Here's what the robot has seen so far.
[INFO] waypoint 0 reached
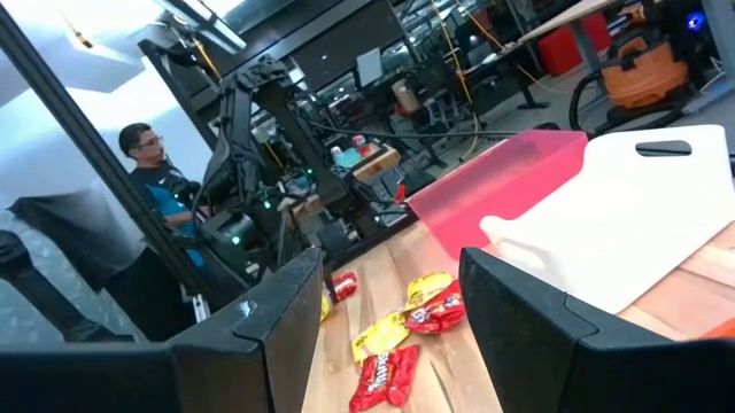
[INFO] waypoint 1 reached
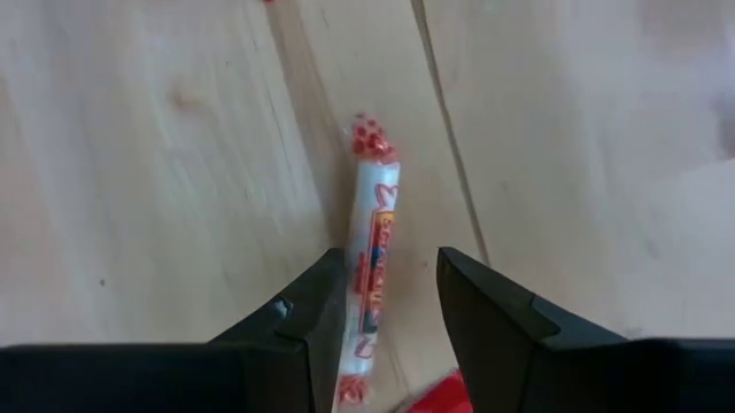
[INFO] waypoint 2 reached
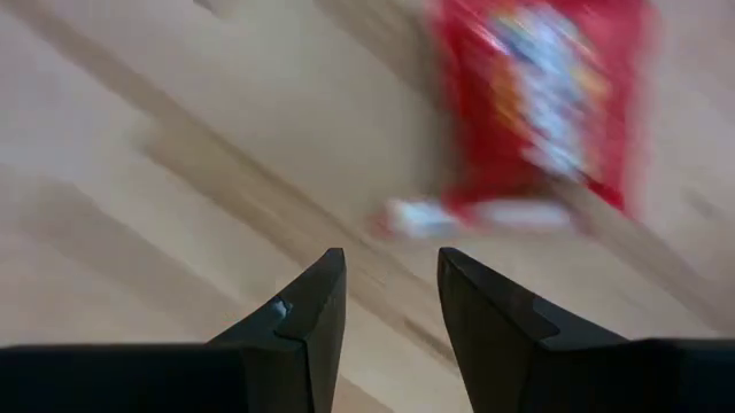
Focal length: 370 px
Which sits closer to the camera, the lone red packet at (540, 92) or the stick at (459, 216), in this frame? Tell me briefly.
That's the lone red packet.

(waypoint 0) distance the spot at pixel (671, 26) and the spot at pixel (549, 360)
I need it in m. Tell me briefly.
roughly 3.4 metres

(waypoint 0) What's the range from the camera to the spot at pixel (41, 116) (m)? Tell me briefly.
Around 2.4 metres.

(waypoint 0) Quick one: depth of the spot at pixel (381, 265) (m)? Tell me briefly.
I'd say 0.7 metres.

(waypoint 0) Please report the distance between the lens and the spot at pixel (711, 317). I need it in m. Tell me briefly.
That's 0.3 metres.

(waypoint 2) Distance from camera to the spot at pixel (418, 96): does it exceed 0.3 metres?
no

